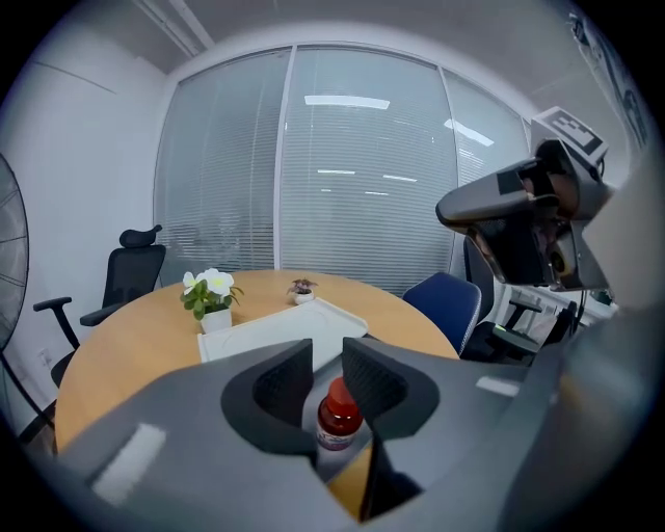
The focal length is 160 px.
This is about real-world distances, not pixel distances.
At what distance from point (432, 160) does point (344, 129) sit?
1.862ft

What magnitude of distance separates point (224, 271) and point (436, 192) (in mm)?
1437

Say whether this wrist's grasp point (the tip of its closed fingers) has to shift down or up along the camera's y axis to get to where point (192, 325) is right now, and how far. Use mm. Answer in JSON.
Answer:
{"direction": "down", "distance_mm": 101}

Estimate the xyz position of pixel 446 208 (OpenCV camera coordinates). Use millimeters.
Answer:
(105, -50, 118)

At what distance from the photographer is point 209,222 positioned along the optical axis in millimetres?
843

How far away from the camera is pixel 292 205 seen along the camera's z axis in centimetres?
82.9

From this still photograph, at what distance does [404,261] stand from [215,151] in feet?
4.546

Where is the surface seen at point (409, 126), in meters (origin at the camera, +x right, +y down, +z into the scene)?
(0.491, -0.848, 0.715)

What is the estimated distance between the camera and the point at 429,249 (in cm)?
88.6

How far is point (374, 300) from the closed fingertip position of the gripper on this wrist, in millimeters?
477

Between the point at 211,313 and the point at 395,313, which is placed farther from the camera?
the point at 395,313

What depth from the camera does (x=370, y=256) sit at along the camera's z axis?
2.931ft

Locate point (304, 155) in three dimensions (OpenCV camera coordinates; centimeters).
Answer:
(-13.9, -60.7, 76.6)

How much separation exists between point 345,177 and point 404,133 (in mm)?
481

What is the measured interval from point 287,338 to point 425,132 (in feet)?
4.121

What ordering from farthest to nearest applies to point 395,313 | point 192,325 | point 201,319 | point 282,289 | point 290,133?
point 290,133, point 282,289, point 395,313, point 192,325, point 201,319

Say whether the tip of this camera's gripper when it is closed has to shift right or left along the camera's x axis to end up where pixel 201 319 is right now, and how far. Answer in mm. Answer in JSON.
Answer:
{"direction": "left", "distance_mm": 257}

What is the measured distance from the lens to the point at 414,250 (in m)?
0.887

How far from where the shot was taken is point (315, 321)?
0.923 feet

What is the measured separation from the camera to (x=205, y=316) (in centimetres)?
26.0

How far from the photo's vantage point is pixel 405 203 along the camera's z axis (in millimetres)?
826

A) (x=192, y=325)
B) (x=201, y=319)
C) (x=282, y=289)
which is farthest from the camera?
(x=282, y=289)

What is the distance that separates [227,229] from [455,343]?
126.6 cm

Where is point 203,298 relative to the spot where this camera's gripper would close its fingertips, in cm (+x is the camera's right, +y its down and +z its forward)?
(-25.4, 1.4, 14.3)

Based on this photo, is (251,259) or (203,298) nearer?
(203,298)

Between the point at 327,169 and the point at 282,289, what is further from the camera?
the point at 327,169

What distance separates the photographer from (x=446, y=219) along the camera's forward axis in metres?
0.120
